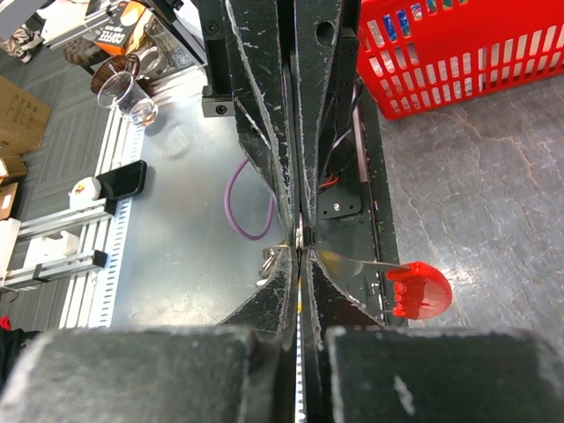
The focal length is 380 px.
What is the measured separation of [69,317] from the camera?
714 mm

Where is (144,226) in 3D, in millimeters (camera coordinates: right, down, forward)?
(-256, 29, 725)

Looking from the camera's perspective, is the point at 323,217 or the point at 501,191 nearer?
the point at 501,191

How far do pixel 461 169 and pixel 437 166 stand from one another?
3.2 cm

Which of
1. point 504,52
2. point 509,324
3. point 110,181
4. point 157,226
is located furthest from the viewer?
point 110,181

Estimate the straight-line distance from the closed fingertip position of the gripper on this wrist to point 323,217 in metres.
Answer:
0.41

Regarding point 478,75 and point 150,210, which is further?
point 150,210

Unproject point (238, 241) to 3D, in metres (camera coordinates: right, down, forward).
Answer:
(-0.069, 0.049, 0.616)

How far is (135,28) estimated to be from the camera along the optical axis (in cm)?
92.7

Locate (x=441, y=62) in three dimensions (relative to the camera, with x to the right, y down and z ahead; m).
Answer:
(0.200, -0.188, 0.464)

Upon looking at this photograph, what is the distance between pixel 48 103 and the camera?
2.83 m

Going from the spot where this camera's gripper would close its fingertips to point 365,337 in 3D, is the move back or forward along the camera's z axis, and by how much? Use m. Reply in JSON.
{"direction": "back", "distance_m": 0.116}

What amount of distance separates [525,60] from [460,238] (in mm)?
239

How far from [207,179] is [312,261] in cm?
60.1

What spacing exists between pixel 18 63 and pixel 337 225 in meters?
3.84

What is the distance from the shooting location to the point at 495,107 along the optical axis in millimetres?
515

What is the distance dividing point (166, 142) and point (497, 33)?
61.9 cm

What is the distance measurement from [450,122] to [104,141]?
0.74m

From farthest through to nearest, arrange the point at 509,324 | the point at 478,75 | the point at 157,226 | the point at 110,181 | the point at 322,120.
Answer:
the point at 110,181, the point at 157,226, the point at 478,75, the point at 509,324, the point at 322,120

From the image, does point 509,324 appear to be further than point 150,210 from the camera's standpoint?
No

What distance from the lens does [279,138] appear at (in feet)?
0.47

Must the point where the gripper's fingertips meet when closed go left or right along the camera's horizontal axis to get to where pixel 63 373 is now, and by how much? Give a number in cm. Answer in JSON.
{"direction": "left", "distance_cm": 2.5}

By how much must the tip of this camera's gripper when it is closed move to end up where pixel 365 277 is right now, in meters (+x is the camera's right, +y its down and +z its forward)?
(0.105, 0.070, 0.353)

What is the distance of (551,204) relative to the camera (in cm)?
43.6

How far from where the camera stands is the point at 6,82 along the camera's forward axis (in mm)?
2553

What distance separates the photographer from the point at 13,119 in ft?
8.30

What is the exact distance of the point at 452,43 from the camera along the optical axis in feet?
1.41
